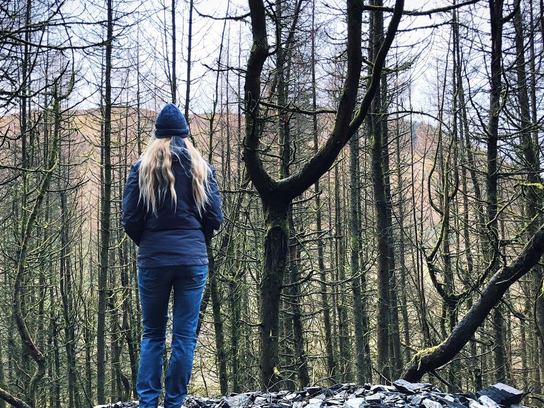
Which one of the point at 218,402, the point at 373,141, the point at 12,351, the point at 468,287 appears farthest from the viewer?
the point at 12,351

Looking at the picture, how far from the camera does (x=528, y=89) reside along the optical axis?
31.7 ft

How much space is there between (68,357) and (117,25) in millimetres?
9767

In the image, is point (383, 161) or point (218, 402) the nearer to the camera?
point (218, 402)

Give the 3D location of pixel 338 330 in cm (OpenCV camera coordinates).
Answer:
(274, 520, 1819)

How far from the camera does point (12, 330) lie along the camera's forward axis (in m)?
14.9

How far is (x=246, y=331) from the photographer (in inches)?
522

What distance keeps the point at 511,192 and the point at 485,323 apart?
3386 mm

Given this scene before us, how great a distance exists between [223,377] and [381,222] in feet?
19.8

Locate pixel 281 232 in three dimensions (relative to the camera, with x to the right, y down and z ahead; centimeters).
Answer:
(11, 32, 497)

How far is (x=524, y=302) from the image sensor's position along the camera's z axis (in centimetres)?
1228

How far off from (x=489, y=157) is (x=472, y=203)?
0.86 meters

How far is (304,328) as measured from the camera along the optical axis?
586 inches

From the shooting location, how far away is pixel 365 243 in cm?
1475

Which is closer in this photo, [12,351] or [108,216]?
[108,216]

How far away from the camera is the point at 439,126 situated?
6.14 m

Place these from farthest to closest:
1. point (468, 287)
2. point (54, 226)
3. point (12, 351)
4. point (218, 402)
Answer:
point (54, 226) → point (12, 351) → point (468, 287) → point (218, 402)

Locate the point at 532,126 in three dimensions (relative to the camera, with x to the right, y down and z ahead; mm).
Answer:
(3938, -1157, 6874)

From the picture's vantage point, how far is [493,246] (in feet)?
19.9

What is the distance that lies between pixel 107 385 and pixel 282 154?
48.5 ft

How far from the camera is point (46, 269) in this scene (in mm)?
14901

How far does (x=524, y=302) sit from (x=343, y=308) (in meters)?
5.43

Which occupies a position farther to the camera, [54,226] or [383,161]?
[54,226]
